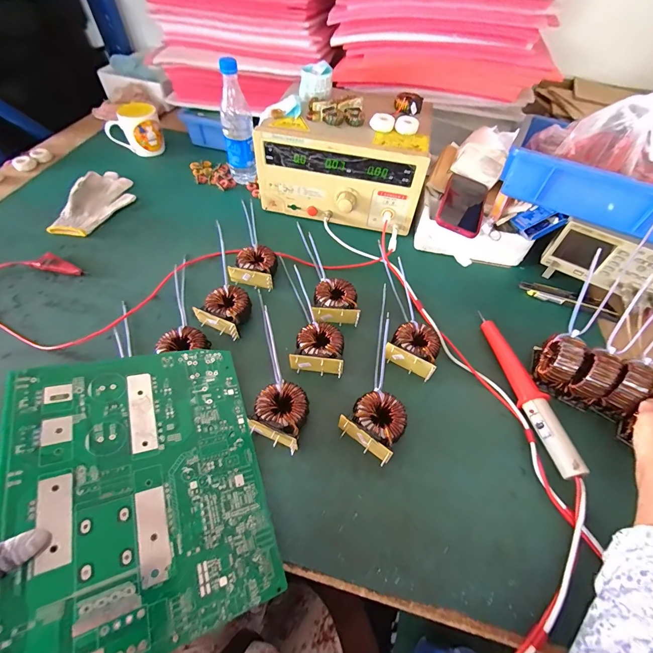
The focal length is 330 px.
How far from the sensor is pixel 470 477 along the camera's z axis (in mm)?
416

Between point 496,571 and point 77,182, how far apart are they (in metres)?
1.007

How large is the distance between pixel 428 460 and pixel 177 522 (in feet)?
0.981

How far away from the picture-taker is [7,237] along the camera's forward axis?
61.6 centimetres

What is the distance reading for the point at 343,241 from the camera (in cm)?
65.7

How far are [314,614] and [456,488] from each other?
11.27 inches

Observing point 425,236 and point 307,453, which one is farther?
point 425,236

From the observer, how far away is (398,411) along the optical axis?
0.429 m

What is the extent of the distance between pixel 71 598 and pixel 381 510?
30.1cm

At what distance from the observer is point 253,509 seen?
1.159ft

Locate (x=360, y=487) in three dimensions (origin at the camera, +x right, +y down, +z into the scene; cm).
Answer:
(4.2, 19.9, 40.3)

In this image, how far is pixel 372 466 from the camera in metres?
0.418

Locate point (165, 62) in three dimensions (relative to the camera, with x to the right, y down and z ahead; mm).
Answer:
(-387, -635, 786)

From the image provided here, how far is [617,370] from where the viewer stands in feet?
1.412

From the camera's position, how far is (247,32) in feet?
2.468

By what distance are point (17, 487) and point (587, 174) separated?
2.544 ft

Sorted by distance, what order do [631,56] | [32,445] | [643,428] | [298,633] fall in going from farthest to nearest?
[631,56]
[298,633]
[643,428]
[32,445]

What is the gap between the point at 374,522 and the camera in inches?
15.11

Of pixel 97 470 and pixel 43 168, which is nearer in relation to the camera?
pixel 97 470

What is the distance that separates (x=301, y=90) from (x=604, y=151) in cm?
53.7

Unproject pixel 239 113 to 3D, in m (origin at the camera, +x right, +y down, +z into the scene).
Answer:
(-0.178, -0.434, 0.667)

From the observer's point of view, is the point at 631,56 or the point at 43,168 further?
the point at 631,56

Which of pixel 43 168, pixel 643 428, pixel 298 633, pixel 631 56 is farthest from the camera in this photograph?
pixel 631 56
